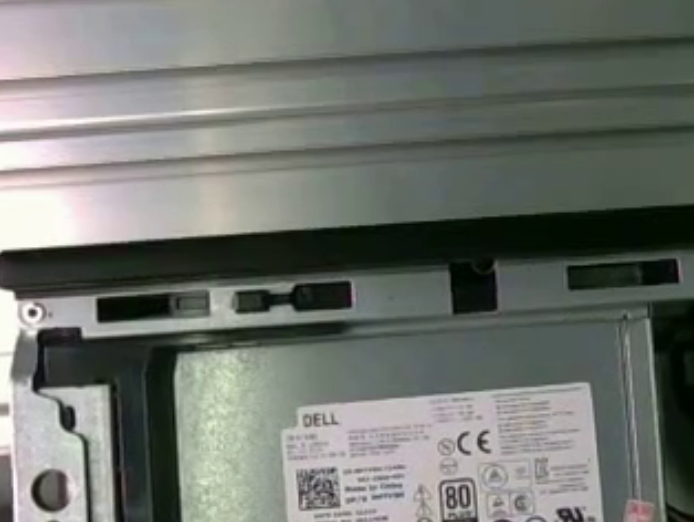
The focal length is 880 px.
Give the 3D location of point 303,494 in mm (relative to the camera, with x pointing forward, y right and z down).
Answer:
(212, -11, 57)

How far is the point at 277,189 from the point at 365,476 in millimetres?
200

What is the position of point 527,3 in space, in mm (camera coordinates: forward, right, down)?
(393, 80, -112)

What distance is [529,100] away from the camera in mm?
386

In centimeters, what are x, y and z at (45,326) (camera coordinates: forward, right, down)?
(21.5, -7.1, 1.6)

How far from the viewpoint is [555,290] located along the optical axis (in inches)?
8.09

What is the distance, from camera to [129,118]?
401 mm

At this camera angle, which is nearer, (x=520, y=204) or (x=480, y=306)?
(x=480, y=306)

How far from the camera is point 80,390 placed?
0.684 ft

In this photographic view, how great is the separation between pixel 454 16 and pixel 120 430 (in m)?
0.258

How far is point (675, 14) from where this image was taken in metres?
0.386

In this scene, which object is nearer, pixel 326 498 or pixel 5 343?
pixel 326 498

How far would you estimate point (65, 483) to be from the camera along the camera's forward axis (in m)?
0.205

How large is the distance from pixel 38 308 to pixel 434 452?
0.329 feet

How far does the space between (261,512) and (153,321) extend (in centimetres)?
5.3

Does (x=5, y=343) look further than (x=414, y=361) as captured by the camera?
Yes

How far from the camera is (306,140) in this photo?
39.2 cm

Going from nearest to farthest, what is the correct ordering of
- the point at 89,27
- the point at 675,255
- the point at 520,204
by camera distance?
the point at 675,255
the point at 520,204
the point at 89,27

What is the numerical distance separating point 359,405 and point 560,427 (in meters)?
0.050

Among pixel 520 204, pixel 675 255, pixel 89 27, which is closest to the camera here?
pixel 675 255

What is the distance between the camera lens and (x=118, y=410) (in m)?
0.208

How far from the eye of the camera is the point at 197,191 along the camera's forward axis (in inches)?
15.46

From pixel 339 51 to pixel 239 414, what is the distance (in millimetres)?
223
